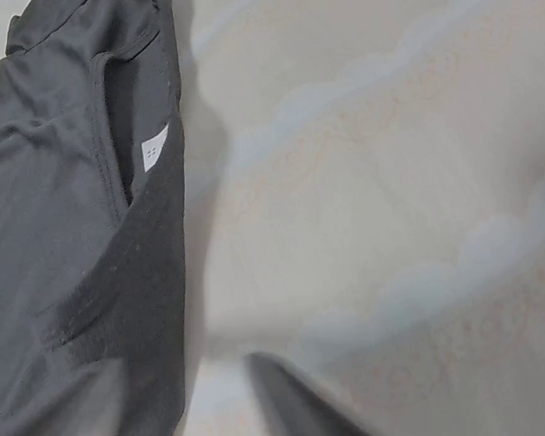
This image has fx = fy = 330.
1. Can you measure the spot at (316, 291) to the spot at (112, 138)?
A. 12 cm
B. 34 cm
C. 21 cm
A
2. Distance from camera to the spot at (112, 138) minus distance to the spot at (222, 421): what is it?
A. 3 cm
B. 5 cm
B
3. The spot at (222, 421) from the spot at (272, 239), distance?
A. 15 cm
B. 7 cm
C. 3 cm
B
